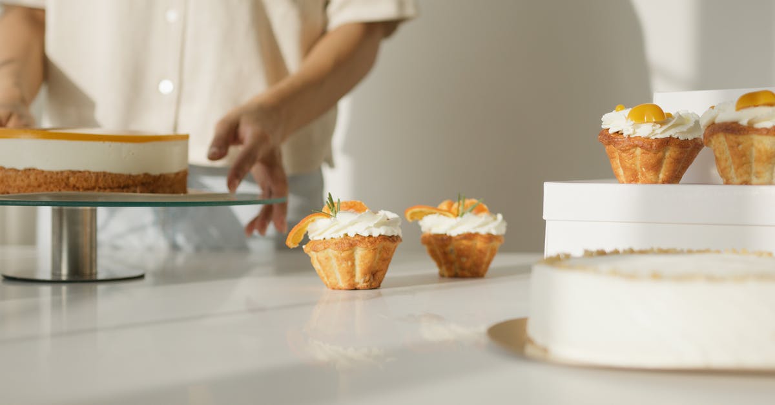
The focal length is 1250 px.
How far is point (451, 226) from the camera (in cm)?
97.2
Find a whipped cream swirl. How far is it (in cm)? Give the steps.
Pixel: (655, 128)
Edges: (602, 124), (701, 128)
Size in pixels = sqrt((701 - 602)**2 + (128 - 124)**2) = 99 px
Physical size ~ 7.4 cm
Depth = focal length * physical size / size in pixels = 1250 * 7.4 / 99 = 93.4 cm
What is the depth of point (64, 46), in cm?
134.8
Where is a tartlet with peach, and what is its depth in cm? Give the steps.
Pixel: (650, 143)
Edges: (597, 139), (702, 146)
Size in pixels = sqrt((702 - 597)**2 + (146 - 139)**2) = 105 px
Physical size ~ 8.0 cm
Depth = focal length * physical size / size in pixels = 1250 * 8.0 / 105 = 95.2 cm
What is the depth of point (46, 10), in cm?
135.1
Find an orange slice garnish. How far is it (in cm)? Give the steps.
Pixel: (423, 212)
Edges: (403, 212), (454, 214)
Size in pixels = sqrt((454 - 403)**2 + (214 - 212)**2) = 51 px
Physical size ~ 4.0 cm
Depth = focal length * physical size / size in pixels = 1250 * 4.0 / 51 = 98.0 cm
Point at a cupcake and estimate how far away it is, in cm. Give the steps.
Pixel: (349, 243)
Edges: (288, 232), (394, 250)
Size in pixels = sqrt((394 - 288)**2 + (250 - 232)**2) = 108 px
Physical size ~ 7.9 cm
Depth = focal length * physical size / size in pixels = 1250 * 7.9 / 108 = 91.4 cm
